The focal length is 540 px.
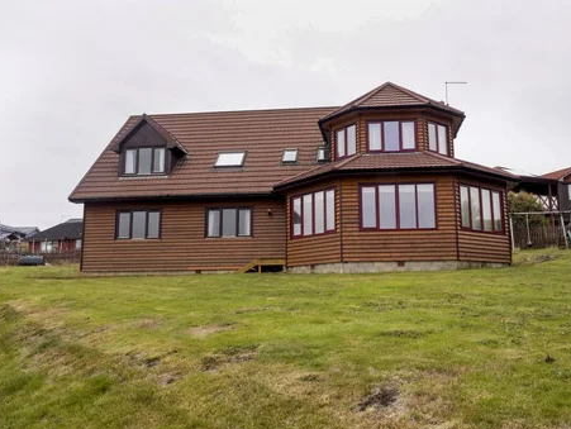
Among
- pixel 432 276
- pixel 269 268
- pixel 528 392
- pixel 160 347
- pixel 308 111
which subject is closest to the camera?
pixel 528 392

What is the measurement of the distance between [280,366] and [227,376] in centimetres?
71

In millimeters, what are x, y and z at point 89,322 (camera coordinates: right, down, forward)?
(-4192, 2300, 11874)

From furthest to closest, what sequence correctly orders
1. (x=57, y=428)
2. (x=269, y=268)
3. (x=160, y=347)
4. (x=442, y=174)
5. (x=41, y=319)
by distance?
(x=269, y=268) > (x=442, y=174) > (x=41, y=319) > (x=160, y=347) > (x=57, y=428)

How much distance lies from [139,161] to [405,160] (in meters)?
14.3

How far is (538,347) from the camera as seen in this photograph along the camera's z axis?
25.0 feet

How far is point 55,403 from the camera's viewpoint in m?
7.71

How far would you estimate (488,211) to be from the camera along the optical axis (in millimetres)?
23420

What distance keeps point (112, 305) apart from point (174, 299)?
1.56m

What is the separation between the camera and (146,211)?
27.7 meters

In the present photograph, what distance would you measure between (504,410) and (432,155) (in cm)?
1905

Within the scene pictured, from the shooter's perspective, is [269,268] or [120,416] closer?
[120,416]

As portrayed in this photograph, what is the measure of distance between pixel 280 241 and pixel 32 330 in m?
15.1

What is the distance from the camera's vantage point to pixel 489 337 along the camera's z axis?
828 cm

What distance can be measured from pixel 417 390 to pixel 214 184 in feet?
71.9

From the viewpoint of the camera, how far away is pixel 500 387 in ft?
19.6

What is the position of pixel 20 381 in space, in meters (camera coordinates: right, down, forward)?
(-4.30, 2.72, 9.11)

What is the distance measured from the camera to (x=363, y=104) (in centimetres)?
2406

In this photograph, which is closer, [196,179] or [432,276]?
[432,276]

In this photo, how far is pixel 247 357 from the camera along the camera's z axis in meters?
7.82

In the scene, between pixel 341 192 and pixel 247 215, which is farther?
pixel 247 215

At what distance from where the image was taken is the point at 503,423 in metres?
5.10

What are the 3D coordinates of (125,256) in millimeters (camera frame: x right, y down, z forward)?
(-7972, 2082, 27619)
